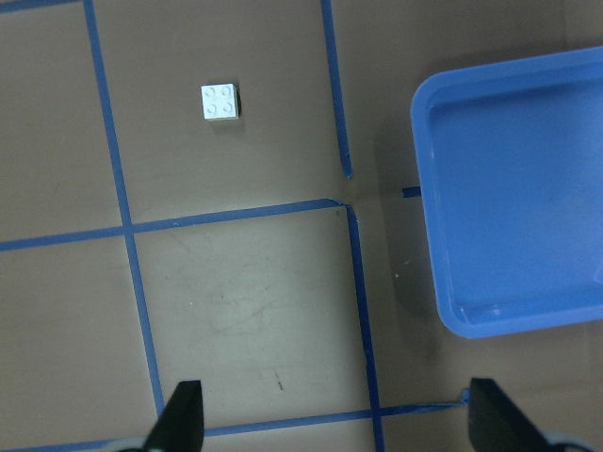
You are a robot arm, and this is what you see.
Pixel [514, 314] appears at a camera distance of 45.3 centimeters.
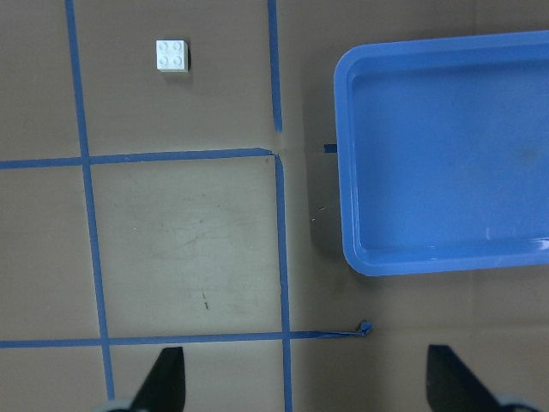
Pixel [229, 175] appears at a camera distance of 49.6 centimeters.
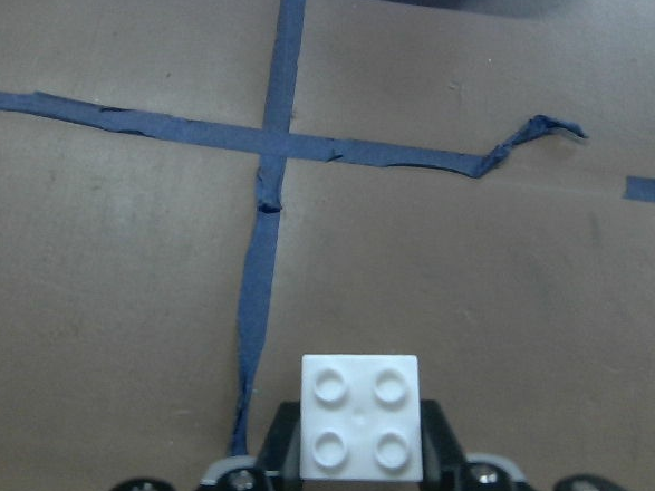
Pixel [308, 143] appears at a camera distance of 19.0 centimeters.
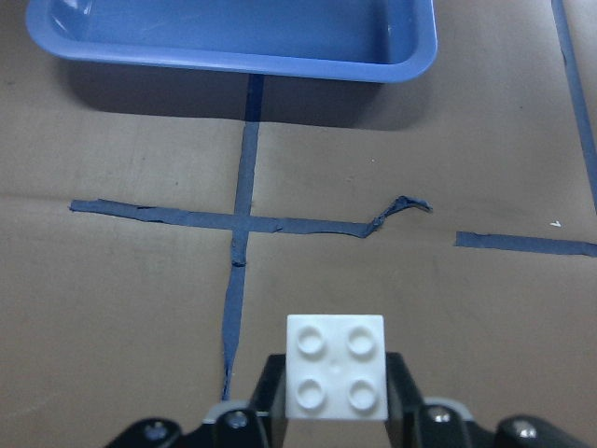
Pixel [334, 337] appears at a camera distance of 13.8 centimeters.
